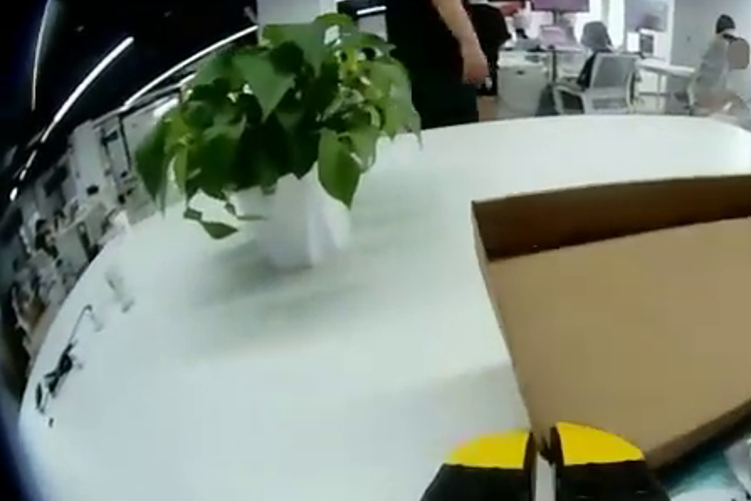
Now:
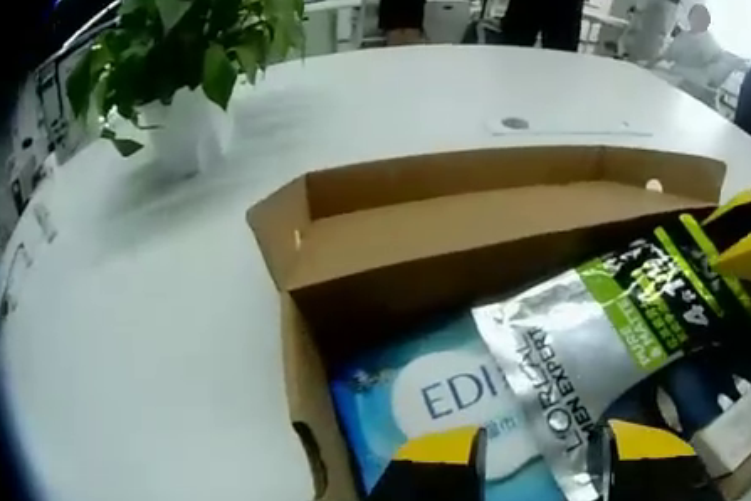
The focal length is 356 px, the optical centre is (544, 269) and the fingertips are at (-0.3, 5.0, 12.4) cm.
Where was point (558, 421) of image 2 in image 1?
out of view
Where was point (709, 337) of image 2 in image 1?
out of view
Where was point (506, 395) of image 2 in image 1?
out of view
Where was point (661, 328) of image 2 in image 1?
out of view
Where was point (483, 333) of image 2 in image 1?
[732, 467]
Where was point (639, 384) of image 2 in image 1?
out of view
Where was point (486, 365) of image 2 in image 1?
[737, 497]
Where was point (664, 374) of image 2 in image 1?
out of view
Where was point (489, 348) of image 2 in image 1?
[739, 479]
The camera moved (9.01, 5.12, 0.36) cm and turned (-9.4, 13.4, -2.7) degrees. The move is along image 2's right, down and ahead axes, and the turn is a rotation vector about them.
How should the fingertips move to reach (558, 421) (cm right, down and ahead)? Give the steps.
Match in image 1: out of view, so can't triangulate
Depth ≈ 16.0 cm
Right of the camera ≈ 0.7 cm
Down from the camera ≈ 7.3 cm
Offset = (right, down, depth) − fingertips = (0.7, 7.3, 16.0) − (-0.3, 5.0, 12.4) = (1.0, 2.3, 3.6) cm
Would closing now pinch that exact spot? no
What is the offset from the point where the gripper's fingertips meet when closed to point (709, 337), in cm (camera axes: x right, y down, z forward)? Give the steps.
Match in image 1: out of view, so can't triangulate
Depth ≈ 18.8 cm
Right of the camera ≈ 9.6 cm
Down from the camera ≈ 3.9 cm
Offset = (right, down, depth) − fingertips = (9.6, 3.9, 18.8) − (-0.3, 5.0, 12.4) = (9.9, -1.1, 6.4) cm
Would closing now pinch that exact spot? no
